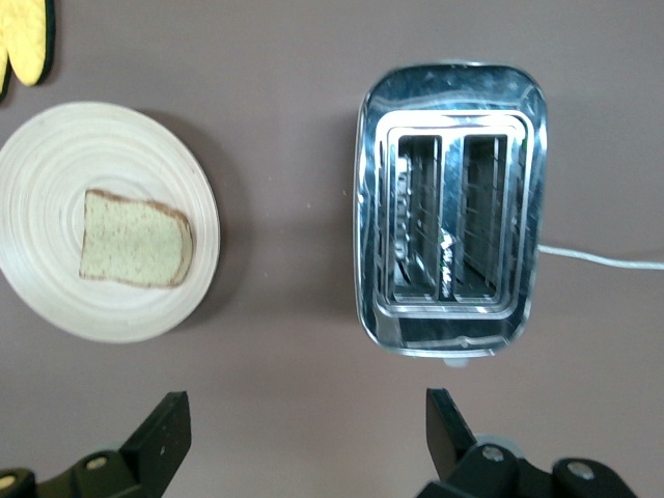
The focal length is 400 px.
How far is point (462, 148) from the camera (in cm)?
32.2
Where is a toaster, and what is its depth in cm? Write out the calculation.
Pixel: (449, 208)
Edge pixels: (399, 68), (525, 321)
Apparent size = sqrt((525 - 399)^2 + (321 - 68)^2) = 283 px
Physical size ≈ 23.7 cm
Distance from the camera = focal length * physical size / apparent size = 400 * 23.7 / 283 = 33.5 cm
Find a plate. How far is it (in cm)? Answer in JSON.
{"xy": [125, 144], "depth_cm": 49.1}
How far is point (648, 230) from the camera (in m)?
0.500
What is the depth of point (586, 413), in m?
0.548
